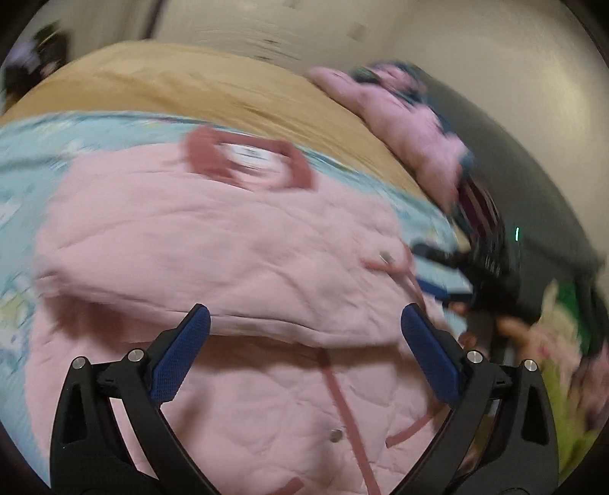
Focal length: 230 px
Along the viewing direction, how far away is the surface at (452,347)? roughly 6.9 centimetres
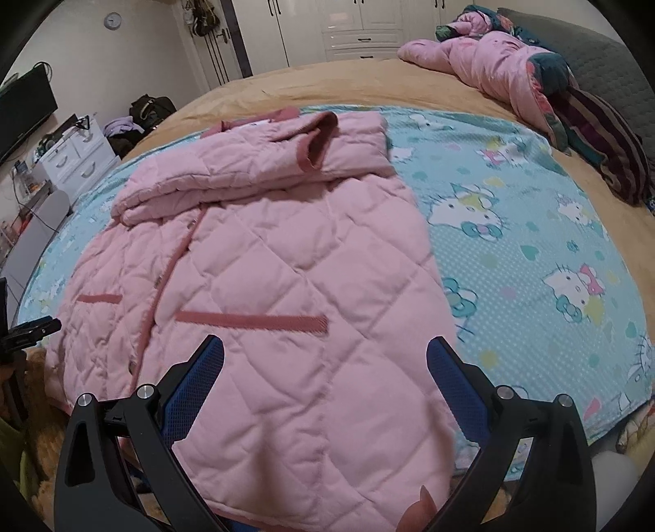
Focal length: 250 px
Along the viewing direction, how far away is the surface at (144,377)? roughly 17.3 centimetres
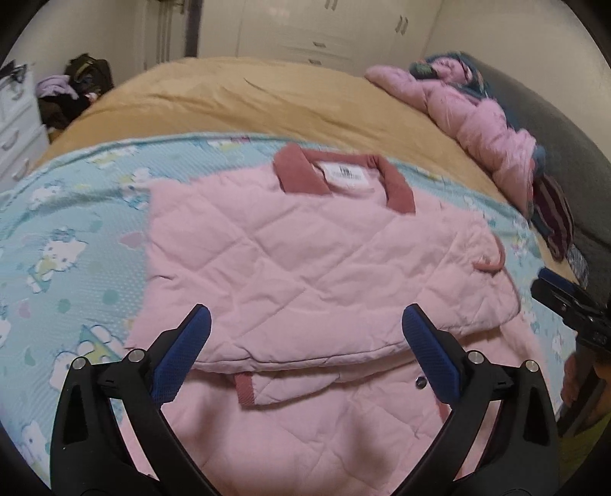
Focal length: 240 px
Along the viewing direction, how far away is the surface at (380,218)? roughly 24.7 centimetres
